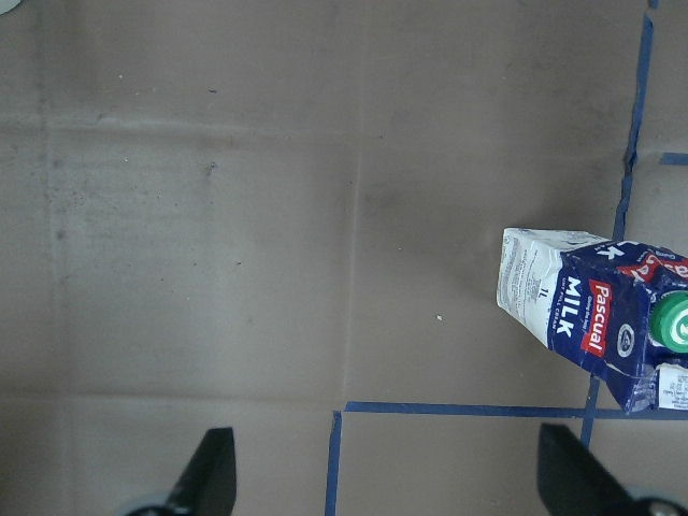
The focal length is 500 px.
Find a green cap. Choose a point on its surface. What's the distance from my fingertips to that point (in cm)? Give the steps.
Where the fingertips would meet: at (383, 439), depth: about 16.0 cm
Green cap: at (670, 314), depth: about 25.2 cm
Forward = object depth - fingertip depth = 25.2 - 16.0 = 9.2 cm
Right of the fingertips: about 15.3 cm
Down from the fingertips: about -3.0 cm
Total distance = sqrt(forward^2 + right^2 + down^2) = sqrt(9.2^2 + 15.3^2 + (-3.0)^2) = 18.1 cm
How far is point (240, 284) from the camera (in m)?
0.430
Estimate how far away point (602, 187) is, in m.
0.427
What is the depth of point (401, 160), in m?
0.415
